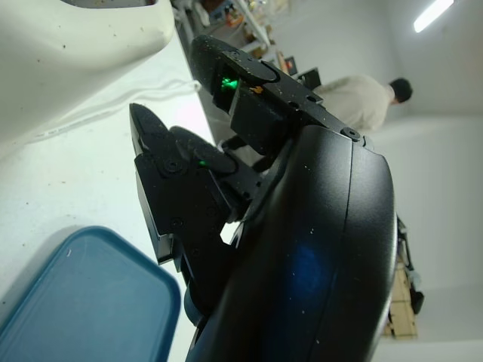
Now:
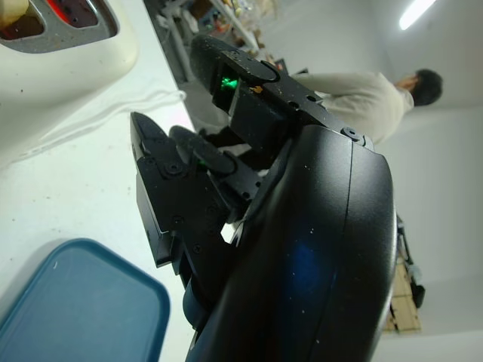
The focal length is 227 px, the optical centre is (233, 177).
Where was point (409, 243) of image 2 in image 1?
[410, 249]
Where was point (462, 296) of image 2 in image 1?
[461, 304]
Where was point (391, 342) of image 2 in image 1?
[387, 346]
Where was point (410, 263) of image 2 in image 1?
[411, 269]
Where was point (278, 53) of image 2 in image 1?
[288, 51]
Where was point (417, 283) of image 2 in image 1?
[417, 289]
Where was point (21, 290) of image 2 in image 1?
[33, 278]
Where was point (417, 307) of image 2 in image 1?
[415, 313]
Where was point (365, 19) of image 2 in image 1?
[379, 20]
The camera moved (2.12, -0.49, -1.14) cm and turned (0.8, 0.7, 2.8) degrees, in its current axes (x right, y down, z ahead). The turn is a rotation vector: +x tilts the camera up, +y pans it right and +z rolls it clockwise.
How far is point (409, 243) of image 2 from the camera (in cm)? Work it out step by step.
In image 1: (410, 249)
Lens distortion: small
Corrected for the turn = (410, 249) rotated by (-0.8, -0.7, -2.8) degrees = (410, 243)
Shift in x = 410 − 409 = 1 px, too small to triangulate
Estimated depth ≈ 341.1 cm
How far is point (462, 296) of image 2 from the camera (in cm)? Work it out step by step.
In image 1: (461, 304)
Lens distortion: too large to triangulate
Estimated depth ≈ 314.1 cm
